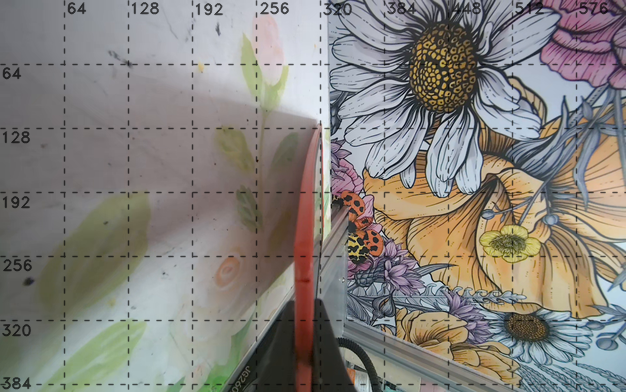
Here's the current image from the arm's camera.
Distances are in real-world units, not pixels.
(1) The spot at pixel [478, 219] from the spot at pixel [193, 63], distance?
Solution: 15.9 in
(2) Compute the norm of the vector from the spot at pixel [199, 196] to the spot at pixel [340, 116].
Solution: 11.8 in
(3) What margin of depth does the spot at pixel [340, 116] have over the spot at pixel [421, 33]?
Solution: 3.4 in
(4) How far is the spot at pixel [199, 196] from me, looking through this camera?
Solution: 5.2 in
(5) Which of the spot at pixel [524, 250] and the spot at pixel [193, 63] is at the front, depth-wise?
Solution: the spot at pixel [193, 63]
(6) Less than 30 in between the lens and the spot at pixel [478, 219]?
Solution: yes
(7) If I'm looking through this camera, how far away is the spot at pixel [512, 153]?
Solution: 11.4 in
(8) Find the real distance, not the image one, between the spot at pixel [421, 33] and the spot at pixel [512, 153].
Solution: 7.5 in
